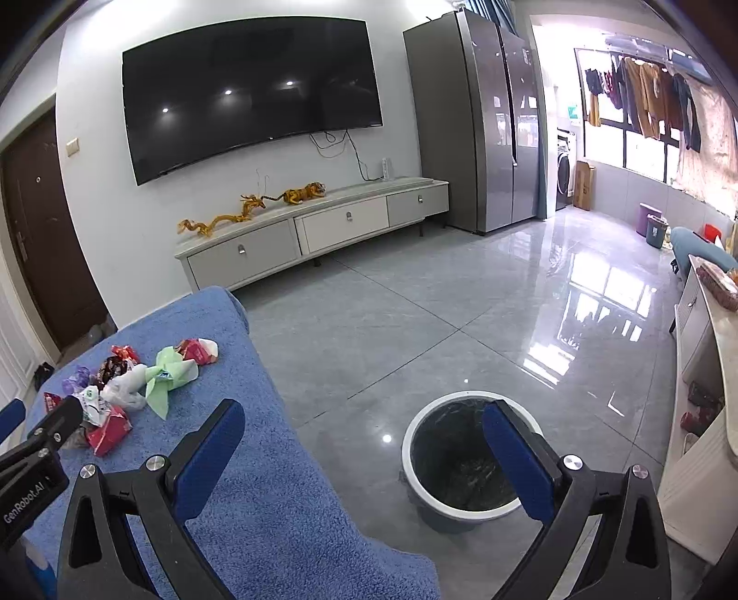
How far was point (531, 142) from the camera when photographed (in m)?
1.72

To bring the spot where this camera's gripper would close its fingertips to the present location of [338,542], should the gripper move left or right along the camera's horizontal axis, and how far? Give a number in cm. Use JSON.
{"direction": "left", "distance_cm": 1.9}

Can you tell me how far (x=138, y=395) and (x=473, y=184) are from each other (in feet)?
6.77

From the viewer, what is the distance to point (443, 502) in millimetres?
510

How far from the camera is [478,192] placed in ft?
5.60

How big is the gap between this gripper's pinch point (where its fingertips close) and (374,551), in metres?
0.13

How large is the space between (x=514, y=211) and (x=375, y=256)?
1.25 meters

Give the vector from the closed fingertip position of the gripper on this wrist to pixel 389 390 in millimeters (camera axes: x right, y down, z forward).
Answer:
(79, 181, 743)

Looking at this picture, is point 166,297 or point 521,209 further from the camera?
point 521,209

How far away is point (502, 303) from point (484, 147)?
1110 millimetres

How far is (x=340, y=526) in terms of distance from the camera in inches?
6.61

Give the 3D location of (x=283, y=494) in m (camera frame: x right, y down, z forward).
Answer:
(-0.065, 0.140, 0.192)

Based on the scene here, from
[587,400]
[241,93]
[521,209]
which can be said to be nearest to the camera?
[587,400]

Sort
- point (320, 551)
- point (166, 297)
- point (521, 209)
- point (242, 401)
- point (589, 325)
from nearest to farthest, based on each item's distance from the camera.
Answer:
1. point (320, 551)
2. point (242, 401)
3. point (589, 325)
4. point (166, 297)
5. point (521, 209)

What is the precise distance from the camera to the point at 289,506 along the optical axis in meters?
0.18

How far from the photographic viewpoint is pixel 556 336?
95.1 cm

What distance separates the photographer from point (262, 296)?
4.897 feet

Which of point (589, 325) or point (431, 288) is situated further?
point (431, 288)

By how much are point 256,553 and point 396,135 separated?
2.28 meters

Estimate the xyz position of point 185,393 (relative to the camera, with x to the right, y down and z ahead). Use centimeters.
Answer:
(-22.3, 9.0, 29.6)

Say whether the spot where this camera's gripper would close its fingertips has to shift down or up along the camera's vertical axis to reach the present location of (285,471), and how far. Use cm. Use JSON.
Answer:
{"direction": "down", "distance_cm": 9.1}

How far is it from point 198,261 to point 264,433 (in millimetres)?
1249

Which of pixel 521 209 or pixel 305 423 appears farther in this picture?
pixel 521 209

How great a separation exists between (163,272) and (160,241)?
0.19 m

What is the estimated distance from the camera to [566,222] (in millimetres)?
2151

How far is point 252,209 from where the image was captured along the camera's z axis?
1.42 m

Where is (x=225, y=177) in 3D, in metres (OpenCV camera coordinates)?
(-0.777, -0.808, 1.308)
